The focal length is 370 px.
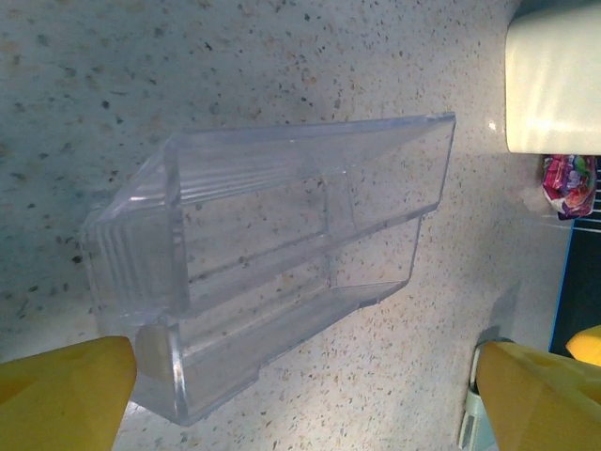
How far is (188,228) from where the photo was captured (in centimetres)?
12.8

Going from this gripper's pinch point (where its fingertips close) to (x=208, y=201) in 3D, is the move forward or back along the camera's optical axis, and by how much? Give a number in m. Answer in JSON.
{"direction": "forward", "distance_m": 0.039}

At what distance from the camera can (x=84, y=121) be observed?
0.333ft

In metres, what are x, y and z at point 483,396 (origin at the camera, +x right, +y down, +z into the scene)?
(0.046, 0.043, 0.091)

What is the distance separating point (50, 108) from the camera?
0.10 metres

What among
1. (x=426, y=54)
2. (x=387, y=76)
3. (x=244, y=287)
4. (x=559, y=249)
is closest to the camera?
(x=244, y=287)

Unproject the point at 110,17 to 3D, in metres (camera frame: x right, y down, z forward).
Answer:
(-0.054, -0.059, 0.102)

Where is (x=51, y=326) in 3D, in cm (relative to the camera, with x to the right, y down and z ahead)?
(-7.1, 2.9, 10.3)

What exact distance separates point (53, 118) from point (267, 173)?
0.237ft

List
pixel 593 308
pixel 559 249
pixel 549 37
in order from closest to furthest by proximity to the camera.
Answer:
pixel 549 37 → pixel 559 249 → pixel 593 308

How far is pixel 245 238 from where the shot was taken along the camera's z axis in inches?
5.75

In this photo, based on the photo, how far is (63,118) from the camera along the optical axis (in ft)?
0.32

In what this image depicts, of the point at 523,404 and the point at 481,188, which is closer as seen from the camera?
the point at 523,404

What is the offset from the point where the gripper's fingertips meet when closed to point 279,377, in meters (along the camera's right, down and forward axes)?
(-0.011, 0.037, 0.077)

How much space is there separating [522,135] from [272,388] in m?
0.31

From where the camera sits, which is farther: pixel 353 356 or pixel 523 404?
pixel 353 356

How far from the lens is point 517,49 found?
0.994 ft

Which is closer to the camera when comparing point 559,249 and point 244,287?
point 244,287

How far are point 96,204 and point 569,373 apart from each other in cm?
12.4

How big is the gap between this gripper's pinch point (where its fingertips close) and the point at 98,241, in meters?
0.07

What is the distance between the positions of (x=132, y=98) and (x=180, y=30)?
0.092 feet

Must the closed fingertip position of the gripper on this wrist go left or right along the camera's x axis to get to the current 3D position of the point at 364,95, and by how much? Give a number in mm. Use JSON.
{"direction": "right", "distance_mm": 32}

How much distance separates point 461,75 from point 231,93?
197 mm

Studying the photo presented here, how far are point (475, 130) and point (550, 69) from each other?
0.08m

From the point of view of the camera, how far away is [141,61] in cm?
11.0

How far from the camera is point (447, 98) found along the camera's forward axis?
24.8 cm

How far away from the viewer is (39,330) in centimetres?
10.1
